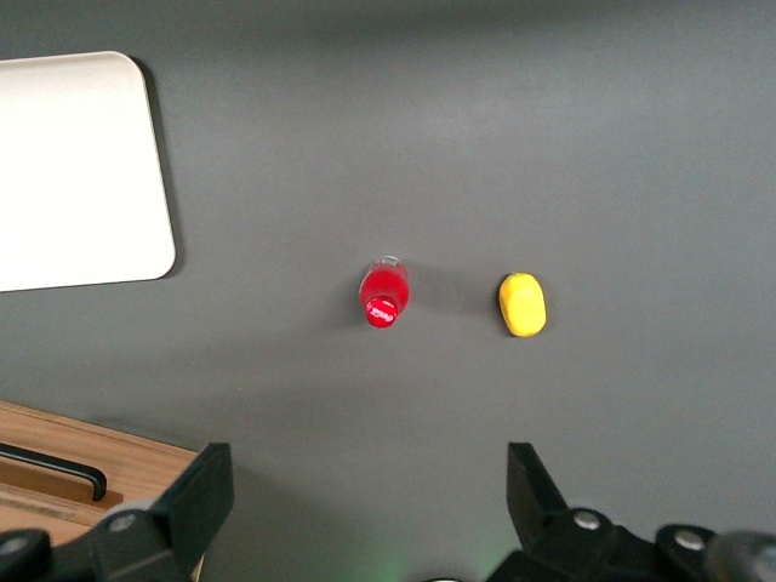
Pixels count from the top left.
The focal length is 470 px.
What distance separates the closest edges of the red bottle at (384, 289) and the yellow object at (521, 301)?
11.8 centimetres
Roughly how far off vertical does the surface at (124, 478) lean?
3°
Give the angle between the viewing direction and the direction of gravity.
11°
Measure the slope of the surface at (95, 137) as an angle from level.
0°
